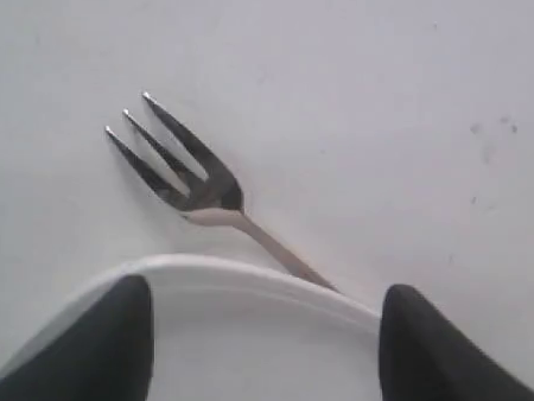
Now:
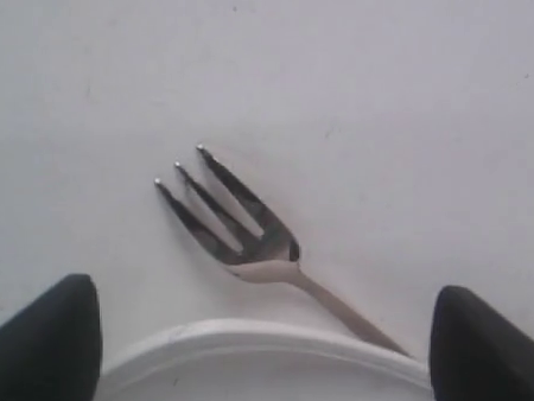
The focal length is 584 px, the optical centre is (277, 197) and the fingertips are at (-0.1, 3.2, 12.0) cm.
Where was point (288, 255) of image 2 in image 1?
[234, 201]
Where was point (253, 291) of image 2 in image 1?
[201, 232]
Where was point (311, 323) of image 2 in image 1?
[256, 261]
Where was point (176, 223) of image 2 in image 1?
[126, 168]
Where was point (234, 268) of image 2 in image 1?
[185, 213]
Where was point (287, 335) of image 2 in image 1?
[234, 274]
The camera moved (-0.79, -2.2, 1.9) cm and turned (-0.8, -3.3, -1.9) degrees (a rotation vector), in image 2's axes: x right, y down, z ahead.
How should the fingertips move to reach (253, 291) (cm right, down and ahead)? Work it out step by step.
Match in image 1: (201, 232)
Lens distortion: small
With the camera's turn undone = (201, 232) rotated by (0.8, 3.3, 1.9) degrees = (234, 222)
Shift in y = 222 - 291 = -69 px
Pixels from centre = 222 - 197 = 25 px
Depth = (focal length * move down - pixels from centre * move ahead) / shift = (584 * (-2.2) - 25 * 1.9) / (-69) = (-1284.8 - 47.5) / (-69) = -1332.3 / (-69) = 19.3 cm
Right of the camera = (x - centre x) * depth / focal length = (253 - 277) * 19.3 / 584 = -0.8 cm
Down from the camera = (y - centre y) * depth / focal length = (291 - 197) * 19.3 / 584 = 3.1 cm
Offset = (right, down, depth) - fingertips = (-0.8, 3.1, 19.3) - (-0.1, 3.2, 12.0) = (-0.7, -0.1, 7.3) cm
Between the fingers? no
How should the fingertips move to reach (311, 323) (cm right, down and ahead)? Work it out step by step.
Match in image 1: (256, 261)
Lens distortion: small
With the camera's turn undone = (256, 261) rotated by (0.8, 3.3, 1.9) degrees = (288, 253)
Shift in y = 253 - 323 = -70 px
Pixels from centre = 253 - 197 = 56 px
Depth = (focal length * move down - pixels from centre * move ahead) / shift = (584 * (-2.2) - 56 * 1.9) / (-70) = (-1284.8 - 106.4) / (-70) = -1391.2 / (-70) = 19.9 cm
Right of the camera = (x - centre x) * depth / focal length = (311 - 277) * 19.9 / 584 = 1.2 cm
Down from the camera = (y - centre y) * depth / focal length = (323 - 197) * 19.9 / 584 = 4.3 cm
Offset = (right, down, depth) - fingertips = (1.2, 4.3, 19.9) - (-0.1, 3.2, 12.0) = (1.3, 1.1, 7.9) cm
Between the fingers? no
